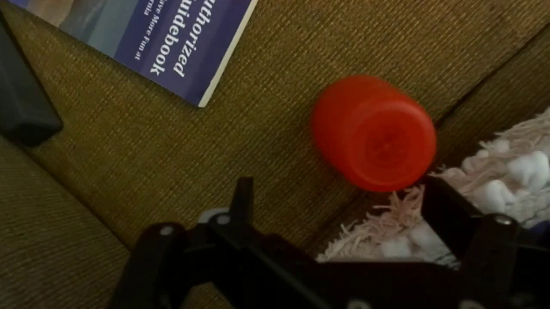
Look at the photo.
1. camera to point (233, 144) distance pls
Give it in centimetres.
26.4 centimetres
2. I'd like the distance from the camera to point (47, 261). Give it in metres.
0.223 metres
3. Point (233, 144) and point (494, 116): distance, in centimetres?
20.3 centimetres
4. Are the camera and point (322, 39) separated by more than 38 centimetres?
No
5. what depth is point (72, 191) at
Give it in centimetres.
29.7 centimetres
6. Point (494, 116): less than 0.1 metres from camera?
No
